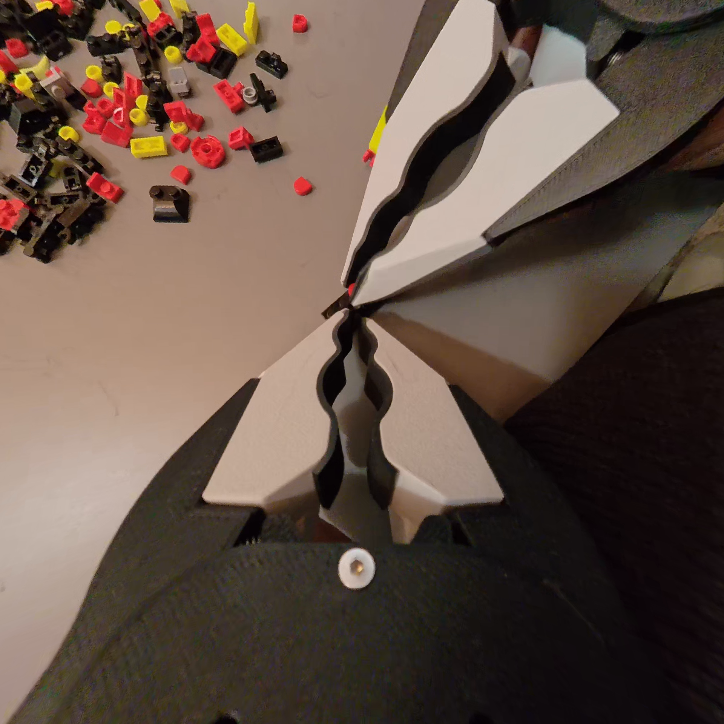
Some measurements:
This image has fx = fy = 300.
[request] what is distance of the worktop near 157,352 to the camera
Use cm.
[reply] 14.6 centimeters
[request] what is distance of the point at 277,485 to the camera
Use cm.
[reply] 6.6 centimeters
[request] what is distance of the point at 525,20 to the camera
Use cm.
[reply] 9.1 centimeters
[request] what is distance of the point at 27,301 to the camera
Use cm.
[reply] 14.6 centimeters
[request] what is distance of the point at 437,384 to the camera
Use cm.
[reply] 10.0 centimeters
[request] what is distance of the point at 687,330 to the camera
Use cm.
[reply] 12.3 centimeters
